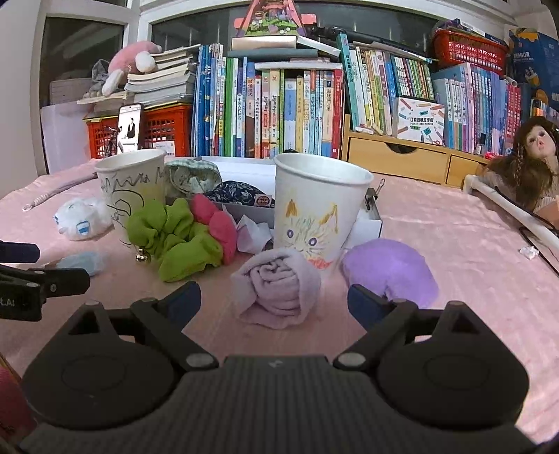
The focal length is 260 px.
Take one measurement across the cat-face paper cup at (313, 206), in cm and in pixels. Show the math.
Physical size ≈ 6.1 cm
Edges: (275, 191), (353, 223)
Apparent size = sqrt((353 - 275)^2 + (223 - 191)^2) = 84 px
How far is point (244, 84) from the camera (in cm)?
55.1
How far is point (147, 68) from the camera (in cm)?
51.8
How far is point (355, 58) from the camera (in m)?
0.513
